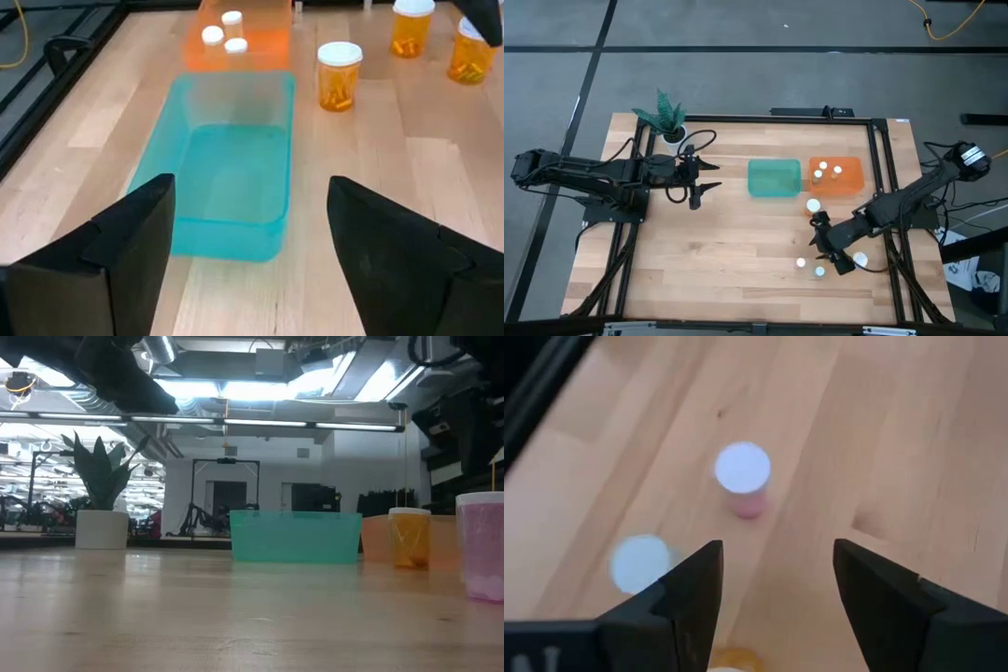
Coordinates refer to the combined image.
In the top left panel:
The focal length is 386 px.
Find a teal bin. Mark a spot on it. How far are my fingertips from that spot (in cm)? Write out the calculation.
Where the fingertips would meet: pixel (255, 195), depth ≈ 11.0 cm
Teal bin: pixel (228, 178), depth ≈ 38.6 cm
Forward = object depth - fingertip depth = 38.6 - 11.0 = 27.6 cm
Right of the fingertips ≈ -0.1 cm
Down from the fingertips ≈ 3.1 cm
Straight-line distance = sqrt(forward^2 + right^2 + down^2) = sqrt(27.6^2 + (-0.1)^2 + 3.1^2) = 27.8 cm
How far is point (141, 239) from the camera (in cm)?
7.7
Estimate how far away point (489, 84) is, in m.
0.437
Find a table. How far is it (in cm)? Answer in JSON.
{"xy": [376, 196], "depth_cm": 9.0}
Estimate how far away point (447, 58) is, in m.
0.483
